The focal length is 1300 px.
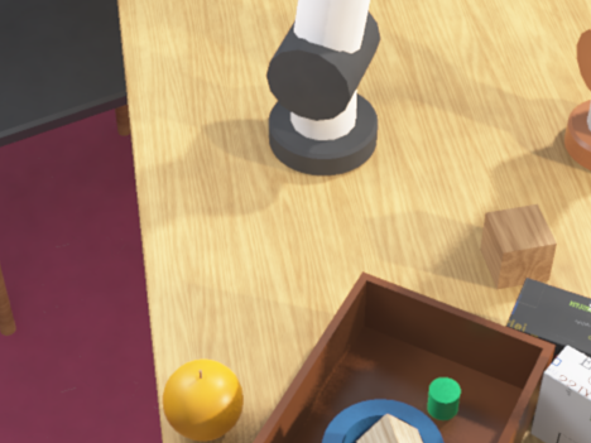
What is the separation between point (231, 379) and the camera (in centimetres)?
121.2

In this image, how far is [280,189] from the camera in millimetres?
1466

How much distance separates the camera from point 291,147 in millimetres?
1464

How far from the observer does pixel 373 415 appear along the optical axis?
3.919 ft

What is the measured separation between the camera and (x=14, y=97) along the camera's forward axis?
2.031 metres

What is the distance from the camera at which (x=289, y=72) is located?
1.391 metres

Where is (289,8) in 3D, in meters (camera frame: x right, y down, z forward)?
(-0.007, -0.279, 1.694)

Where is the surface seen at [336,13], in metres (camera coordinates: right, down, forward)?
(0.042, -0.215, 1.334)

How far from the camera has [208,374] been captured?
120.4 centimetres

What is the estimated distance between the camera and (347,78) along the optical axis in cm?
137.2

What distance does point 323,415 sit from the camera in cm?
125.2

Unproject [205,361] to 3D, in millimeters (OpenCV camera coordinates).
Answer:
(-85, 131, 1220)

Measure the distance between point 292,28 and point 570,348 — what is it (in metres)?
0.475
